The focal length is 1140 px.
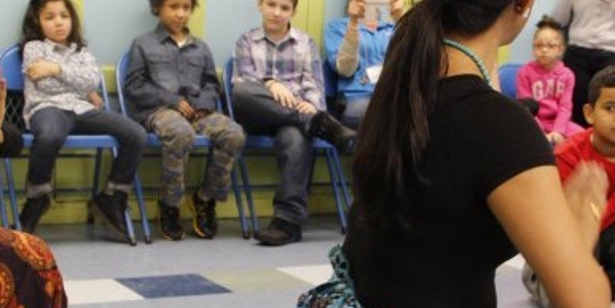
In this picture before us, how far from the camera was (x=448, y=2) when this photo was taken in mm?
1556

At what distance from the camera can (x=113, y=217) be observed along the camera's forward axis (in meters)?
4.67

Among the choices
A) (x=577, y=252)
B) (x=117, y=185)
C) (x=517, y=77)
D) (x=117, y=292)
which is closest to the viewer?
(x=577, y=252)

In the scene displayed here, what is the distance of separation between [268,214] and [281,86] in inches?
27.0

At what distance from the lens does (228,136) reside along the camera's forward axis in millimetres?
4815

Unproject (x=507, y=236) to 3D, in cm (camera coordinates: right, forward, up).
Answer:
(27, 154, -11)

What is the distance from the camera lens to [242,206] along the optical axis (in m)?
5.19

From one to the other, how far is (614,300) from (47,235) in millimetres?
2284

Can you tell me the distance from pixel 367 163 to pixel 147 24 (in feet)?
12.0

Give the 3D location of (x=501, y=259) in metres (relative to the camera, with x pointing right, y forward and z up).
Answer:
(0.27, 1.59, -0.15)

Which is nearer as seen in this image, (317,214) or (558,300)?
(558,300)

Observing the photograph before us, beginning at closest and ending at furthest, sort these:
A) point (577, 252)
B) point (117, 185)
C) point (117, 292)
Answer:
point (577, 252), point (117, 292), point (117, 185)

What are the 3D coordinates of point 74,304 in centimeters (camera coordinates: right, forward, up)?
(-71, 356, -46)

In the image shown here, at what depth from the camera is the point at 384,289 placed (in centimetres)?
156

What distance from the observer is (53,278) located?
2706mm

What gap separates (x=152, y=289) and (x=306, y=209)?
1.53 metres

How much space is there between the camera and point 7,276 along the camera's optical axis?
259 cm

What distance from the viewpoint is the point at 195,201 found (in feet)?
16.2

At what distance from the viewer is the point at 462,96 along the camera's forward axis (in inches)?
59.8

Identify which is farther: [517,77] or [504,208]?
[517,77]

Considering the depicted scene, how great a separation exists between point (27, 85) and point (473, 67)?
11.0 feet

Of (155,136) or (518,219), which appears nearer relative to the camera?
(518,219)

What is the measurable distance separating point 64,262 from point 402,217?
284 centimetres
